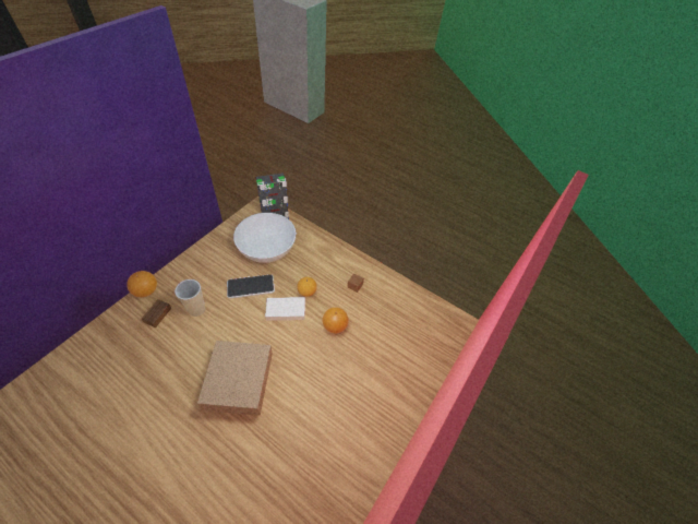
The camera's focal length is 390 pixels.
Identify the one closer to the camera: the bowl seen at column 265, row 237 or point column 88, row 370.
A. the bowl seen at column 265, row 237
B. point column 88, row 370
B
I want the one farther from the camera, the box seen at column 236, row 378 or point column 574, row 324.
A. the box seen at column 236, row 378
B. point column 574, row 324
B
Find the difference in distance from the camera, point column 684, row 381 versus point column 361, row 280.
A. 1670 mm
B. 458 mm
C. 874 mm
C
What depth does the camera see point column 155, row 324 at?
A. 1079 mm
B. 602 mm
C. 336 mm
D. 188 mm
A
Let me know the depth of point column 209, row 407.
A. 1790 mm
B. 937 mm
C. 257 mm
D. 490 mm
B
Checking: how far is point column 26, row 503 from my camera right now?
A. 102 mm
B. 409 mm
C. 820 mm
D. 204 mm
C
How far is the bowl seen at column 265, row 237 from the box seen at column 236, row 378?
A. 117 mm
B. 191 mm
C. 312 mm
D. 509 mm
D
